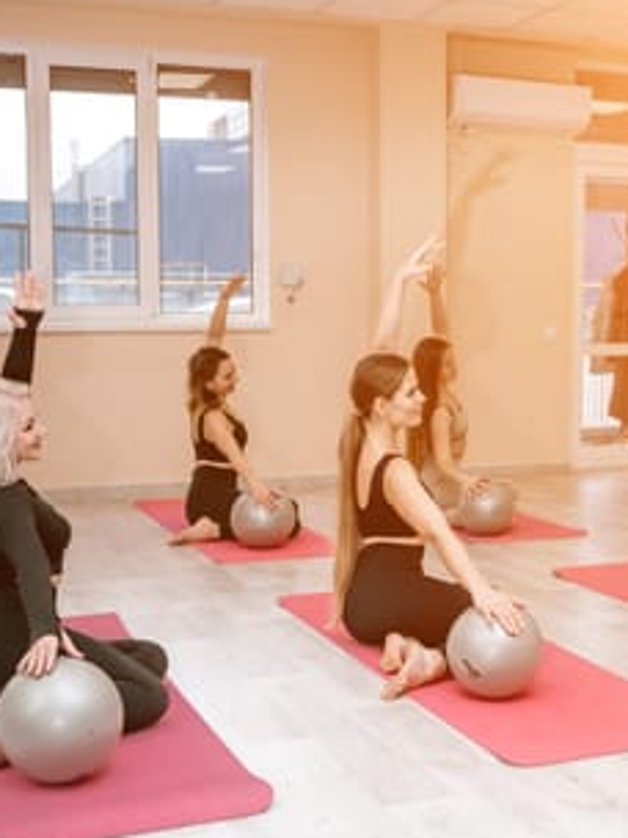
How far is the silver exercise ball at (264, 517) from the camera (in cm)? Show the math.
Edge pixels: (230, 522), (300, 522)
Actual size ≈ 31.9 cm
Size in the image = 300 - 230 = 70 px
Focal length ≈ 1250 px
Distance from the camera = focal length · actual size / size in the image = 1250 · 31.9 / 70 = 569.6 cm
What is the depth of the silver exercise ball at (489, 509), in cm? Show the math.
Edge pixels: (457, 509), (516, 509)
Actual size ≈ 28.2 cm
Size in the image = 516 - 457 = 59 px
Distance from the camera = focal length · actual size / size in the image = 1250 · 28.2 / 59 = 597.5 cm
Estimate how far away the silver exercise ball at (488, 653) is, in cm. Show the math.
Edge pixels: (445, 653), (541, 653)
Actual size ≈ 26.0 cm
Size in the image = 541 - 445 = 96 px
Distance from the camera = focal length · actual size / size in the image = 1250 · 26.0 / 96 = 338.5 cm
